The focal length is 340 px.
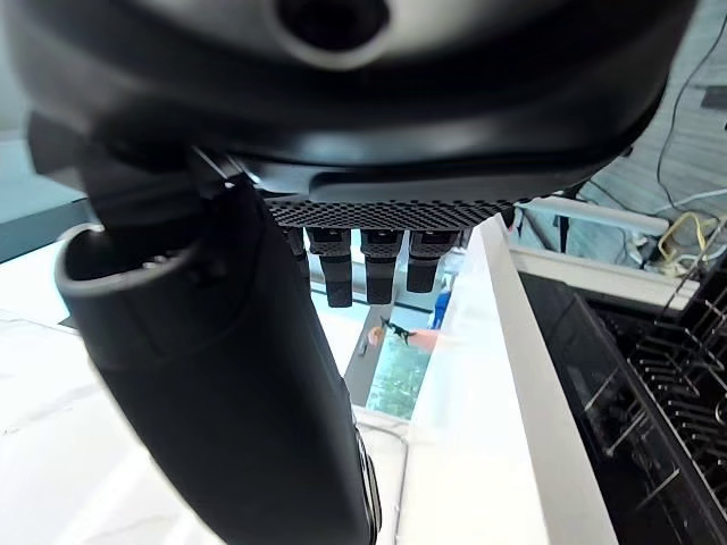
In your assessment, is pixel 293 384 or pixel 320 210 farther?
pixel 320 210

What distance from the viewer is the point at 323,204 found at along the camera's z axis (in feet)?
0.27

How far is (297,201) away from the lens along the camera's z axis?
83mm

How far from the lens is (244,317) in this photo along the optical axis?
0.05 metres

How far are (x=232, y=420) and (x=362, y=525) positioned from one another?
5.4 centimetres

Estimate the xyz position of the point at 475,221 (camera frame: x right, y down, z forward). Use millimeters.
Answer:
(31, -18, 93)

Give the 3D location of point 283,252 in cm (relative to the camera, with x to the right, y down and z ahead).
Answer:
(-1.5, -0.6, 6.4)

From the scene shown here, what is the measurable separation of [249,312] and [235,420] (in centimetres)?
1.9

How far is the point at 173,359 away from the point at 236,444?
1.9 centimetres

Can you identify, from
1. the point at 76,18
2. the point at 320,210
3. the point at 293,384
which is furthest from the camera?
the point at 320,210

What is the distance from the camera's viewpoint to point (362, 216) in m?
0.09

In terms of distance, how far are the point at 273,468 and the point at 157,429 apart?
2.1 centimetres

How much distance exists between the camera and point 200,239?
0.164ft

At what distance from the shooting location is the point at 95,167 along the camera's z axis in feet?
0.15

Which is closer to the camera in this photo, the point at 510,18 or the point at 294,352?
the point at 510,18

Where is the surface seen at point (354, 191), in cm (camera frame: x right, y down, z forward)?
(-0.1, -1.7, 6.2)

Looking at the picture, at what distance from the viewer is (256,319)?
5.6 centimetres

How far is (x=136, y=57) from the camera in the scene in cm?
4.0

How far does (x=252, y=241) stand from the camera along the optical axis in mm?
56

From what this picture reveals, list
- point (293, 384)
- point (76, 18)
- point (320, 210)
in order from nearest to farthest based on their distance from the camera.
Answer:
point (76, 18) → point (293, 384) → point (320, 210)

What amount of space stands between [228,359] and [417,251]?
0.12 meters

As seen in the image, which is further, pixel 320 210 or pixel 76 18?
pixel 320 210

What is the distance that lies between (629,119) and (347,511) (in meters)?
0.09
